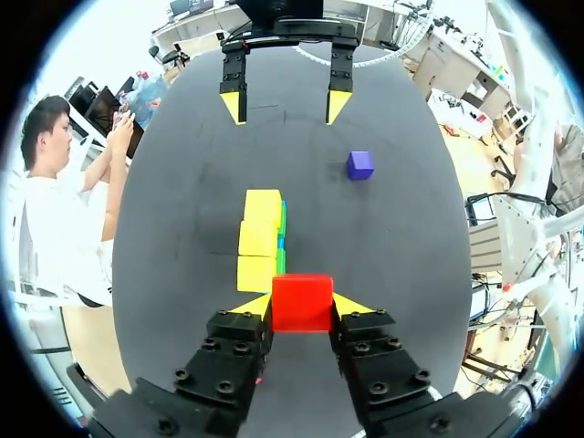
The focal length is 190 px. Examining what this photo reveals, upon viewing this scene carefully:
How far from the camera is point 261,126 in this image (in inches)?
11.72

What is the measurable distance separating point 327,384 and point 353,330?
9.05 inches

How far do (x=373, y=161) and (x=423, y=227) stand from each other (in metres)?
0.133

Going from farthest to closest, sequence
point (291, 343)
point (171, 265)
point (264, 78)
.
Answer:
point (264, 78)
point (171, 265)
point (291, 343)

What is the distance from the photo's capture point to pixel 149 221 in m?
0.255

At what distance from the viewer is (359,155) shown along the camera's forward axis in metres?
0.249

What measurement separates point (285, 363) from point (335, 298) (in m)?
0.191

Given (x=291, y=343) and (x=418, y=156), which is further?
(x=418, y=156)

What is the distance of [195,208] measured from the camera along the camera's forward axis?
261mm

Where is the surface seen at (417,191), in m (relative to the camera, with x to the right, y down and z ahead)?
(0.191, -0.053, 0.271)

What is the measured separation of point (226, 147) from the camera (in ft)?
0.942

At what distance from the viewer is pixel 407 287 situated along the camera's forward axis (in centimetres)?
23.5

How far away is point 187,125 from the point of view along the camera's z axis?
0.996 ft

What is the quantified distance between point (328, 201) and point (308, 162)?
0.067m

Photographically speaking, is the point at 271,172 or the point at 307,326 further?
the point at 271,172

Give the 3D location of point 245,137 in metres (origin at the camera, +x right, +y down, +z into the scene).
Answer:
(-0.093, -0.145, 0.292)

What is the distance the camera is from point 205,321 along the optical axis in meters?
0.221

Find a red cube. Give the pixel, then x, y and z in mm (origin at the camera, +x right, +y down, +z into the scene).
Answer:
(301, 302), at (0, 41, 94)
